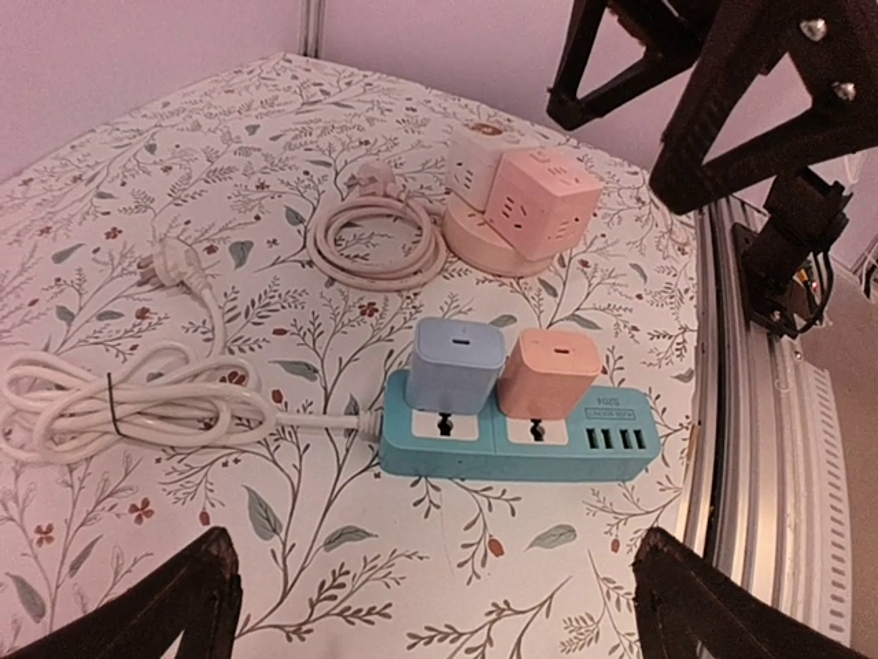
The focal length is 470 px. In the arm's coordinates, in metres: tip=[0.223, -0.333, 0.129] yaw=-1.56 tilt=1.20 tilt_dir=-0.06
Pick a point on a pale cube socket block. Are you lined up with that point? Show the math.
Pale cube socket block: pixel (543, 199)
Going straight down, the gripper lands at: (387, 626)
Gap right in the image ≈ 0.082 m
Gap up in the image ≈ 0.243 m
Image right, in the arm's axes = (cos(yaw), sin(yaw)) = (cos(-1.56), sin(-1.56)) = (0.011, -1.000)
Image up, in the arm's axes = (-sin(yaw), cos(yaw)) = (1.000, 0.011)
Move = gap right × image right + gap up × image up = 0.082 × (0.011, -1.000) + 0.243 × (1.000, 0.011) = (0.244, -0.079) m
Target = tip + move = (0.223, -0.333) + (0.244, -0.079) = (0.467, -0.412) m
Distance to move = √(0.244² + (-0.079)²) = 0.256 m
Lined up (within 0.02 m)? 0.256 ≥ 0.02, so no
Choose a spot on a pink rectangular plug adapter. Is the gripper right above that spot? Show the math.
Pink rectangular plug adapter: pixel (553, 364)
Going straight down, the gripper lands at: (387, 626)
Gap right in the image ≈ 0.065 m
Gap up in the image ≈ 0.108 m
Image right, in the arm's axes = (cos(yaw), sin(yaw)) = (cos(-1.56), sin(-1.56)) = (0.011, -1.000)
Image up, in the arm's axes = (-sin(yaw), cos(yaw)) = (1.000, 0.011)
Move = gap right × image right + gap up × image up = 0.065 × (0.011, -1.000) + 0.108 × (1.000, 0.011) = (0.109, -0.064) m
Target = tip + move = (0.223, -0.333) + (0.109, -0.064) = (0.332, -0.397) m
Distance to move = √(0.109² + (-0.064)²) = 0.126 m
Lined up (within 0.02 m)? 0.126 ≥ 0.02, so no
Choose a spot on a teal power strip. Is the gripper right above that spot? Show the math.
Teal power strip: pixel (608, 440)
Going straight down, the gripper lands at: (387, 626)
Gap right in the image ≈ 0.114 m
Gap up in the image ≈ 0.095 m
Image right, in the arm's axes = (cos(yaw), sin(yaw)) = (cos(-1.56), sin(-1.56)) = (0.011, -1.000)
Image up, in the arm's axes = (-sin(yaw), cos(yaw)) = (1.000, 0.011)
Move = gap right × image right + gap up × image up = 0.114 × (0.011, -1.000) + 0.095 × (1.000, 0.011) = (0.096, -0.113) m
Target = tip + move = (0.223, -0.333) + (0.096, -0.113) = (0.319, -0.446) m
Distance to move = √(0.096² + (-0.113)²) = 0.148 m
Lined up (within 0.02 m)? 0.148 ≥ 0.02, so no
